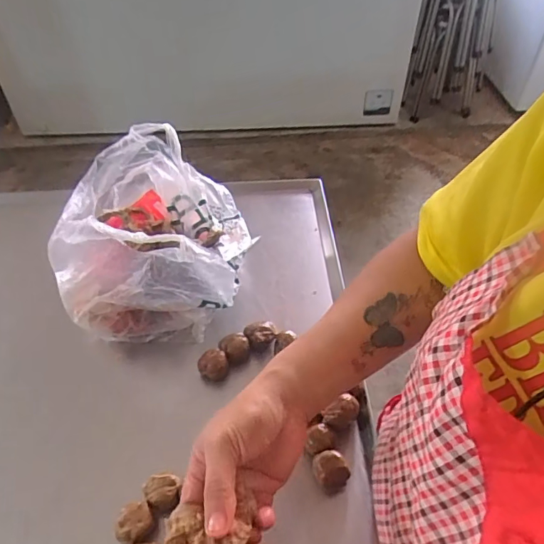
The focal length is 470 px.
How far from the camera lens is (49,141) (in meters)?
2.26

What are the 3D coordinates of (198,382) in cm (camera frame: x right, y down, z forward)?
(-8.8, 13.2, 56.5)

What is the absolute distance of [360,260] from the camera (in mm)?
1799

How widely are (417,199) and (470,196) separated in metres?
1.79

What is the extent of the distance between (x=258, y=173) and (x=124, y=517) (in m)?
1.88

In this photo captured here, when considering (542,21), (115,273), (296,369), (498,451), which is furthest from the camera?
(542,21)

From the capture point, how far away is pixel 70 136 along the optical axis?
2.21 meters

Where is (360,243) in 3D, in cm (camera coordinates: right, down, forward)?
(35.2, -11.4, 187.9)

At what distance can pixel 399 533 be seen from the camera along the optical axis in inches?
12.83

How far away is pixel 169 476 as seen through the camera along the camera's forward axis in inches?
17.88

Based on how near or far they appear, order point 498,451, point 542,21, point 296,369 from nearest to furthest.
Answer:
point 498,451 < point 296,369 < point 542,21

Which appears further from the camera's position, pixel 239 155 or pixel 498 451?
pixel 239 155

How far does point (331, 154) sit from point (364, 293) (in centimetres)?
189.0

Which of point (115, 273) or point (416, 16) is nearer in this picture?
point (115, 273)

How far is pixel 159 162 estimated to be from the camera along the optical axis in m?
0.58

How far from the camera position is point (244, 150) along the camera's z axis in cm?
227.6

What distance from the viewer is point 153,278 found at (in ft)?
1.60

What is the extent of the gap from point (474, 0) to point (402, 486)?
7.382 feet

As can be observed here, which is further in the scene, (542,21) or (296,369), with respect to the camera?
(542,21)

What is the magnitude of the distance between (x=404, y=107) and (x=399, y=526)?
228.0cm

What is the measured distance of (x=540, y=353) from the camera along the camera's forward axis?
229 millimetres

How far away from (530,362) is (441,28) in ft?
7.45

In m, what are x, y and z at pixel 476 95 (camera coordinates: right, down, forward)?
(0.972, -0.840, 2.248)
